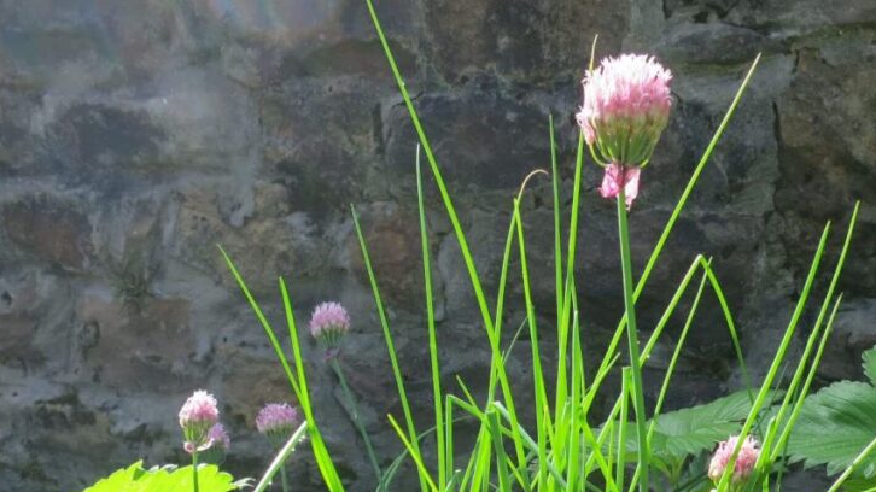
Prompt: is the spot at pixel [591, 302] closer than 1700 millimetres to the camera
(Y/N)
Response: Y.

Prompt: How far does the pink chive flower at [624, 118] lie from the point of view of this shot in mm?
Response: Roughly 480 millimetres.

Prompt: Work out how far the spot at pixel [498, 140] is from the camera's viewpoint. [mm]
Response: Estimated at 943 millimetres.

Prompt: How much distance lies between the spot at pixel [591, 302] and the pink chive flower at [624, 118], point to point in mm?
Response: Roughly 468 millimetres in a straight line.

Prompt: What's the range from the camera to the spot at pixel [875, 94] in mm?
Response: Around 848 millimetres.

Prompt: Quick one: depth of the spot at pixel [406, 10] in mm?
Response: About 948 millimetres from the camera.

